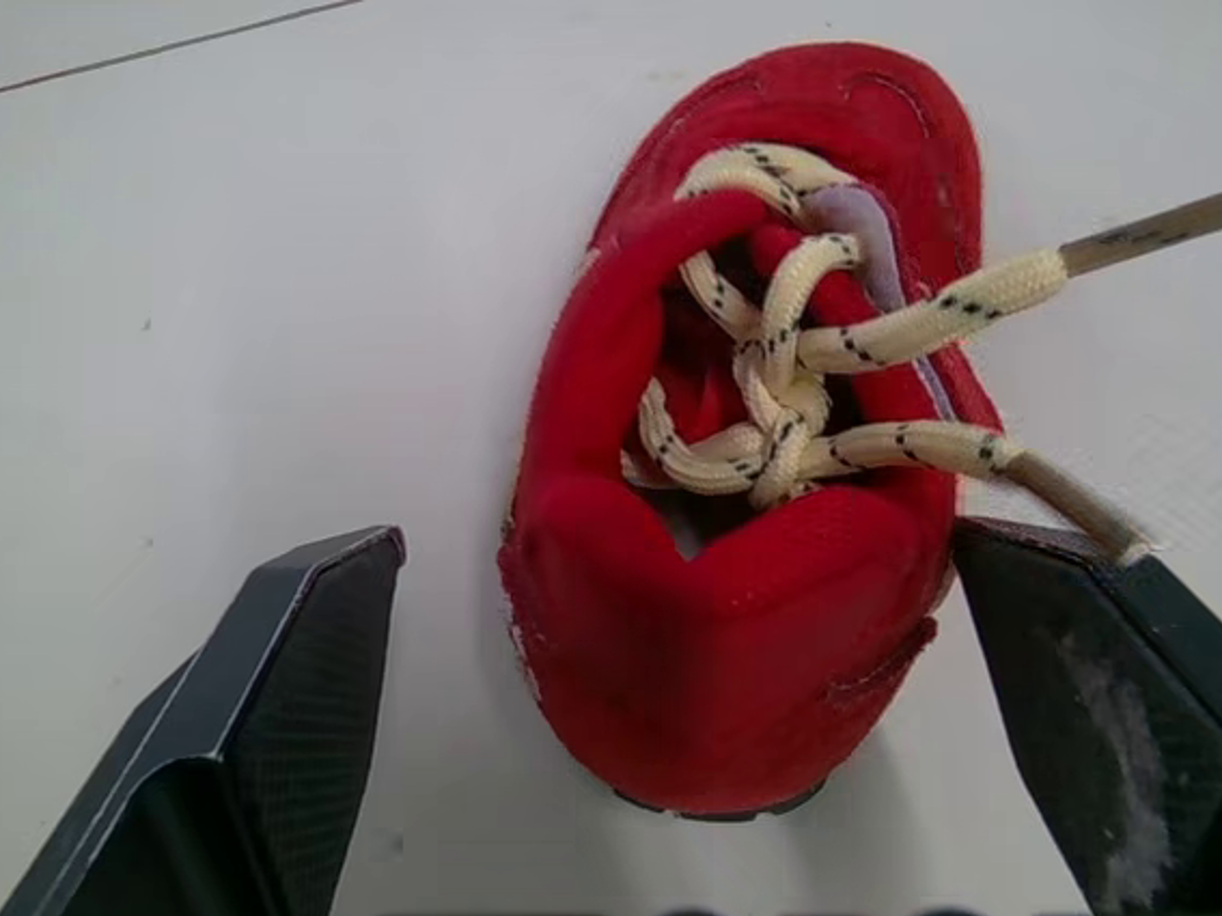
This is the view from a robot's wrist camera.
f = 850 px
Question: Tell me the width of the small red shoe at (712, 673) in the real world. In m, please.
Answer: Roughly 0.049 m.

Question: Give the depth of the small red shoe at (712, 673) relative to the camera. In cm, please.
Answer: Roughly 8.0 cm.

